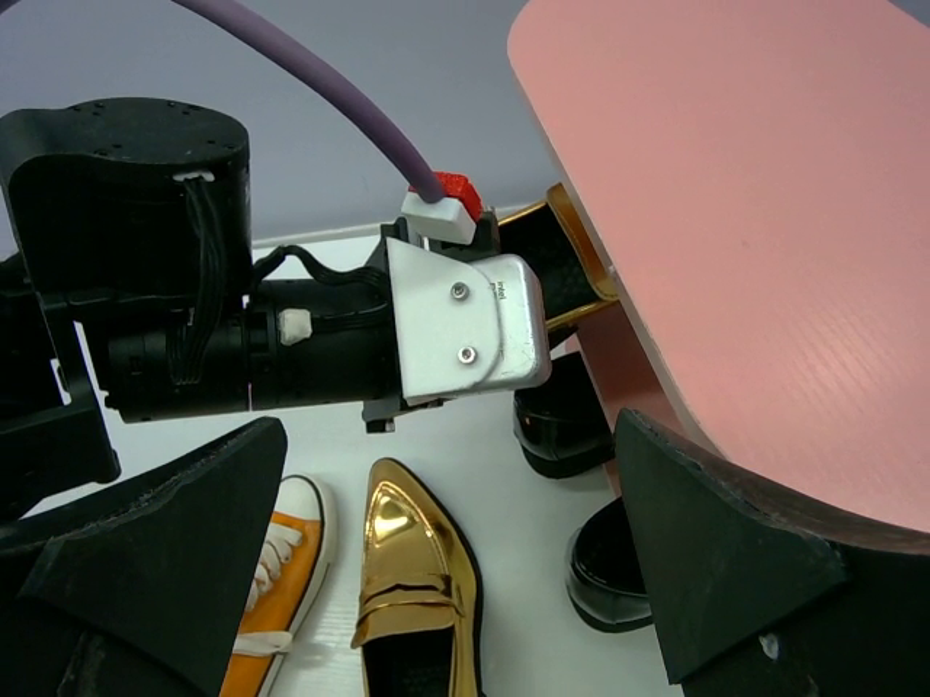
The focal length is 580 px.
Q: would 6.3 inches of forward travel leave the gripper short of the orange sneaker
Yes or no?
A: no
Q: Tell me whether the shiny gold loafer at (417,632) sits left of the fingers. Yes or no?
A: yes
Q: Looking at this frame, how far are the fingertips from the glossy black shoe at (608,598)? Answer in inches.
A: 11.8 inches
Q: How far ahead of the fingertips, along the gripper's axis, is the shiny gold loafer at (417,632)? Answer in inches.
A: 1.3 inches
Q: Quick one: is the orange sneaker leftward of the tool tip? Yes or no?
A: yes
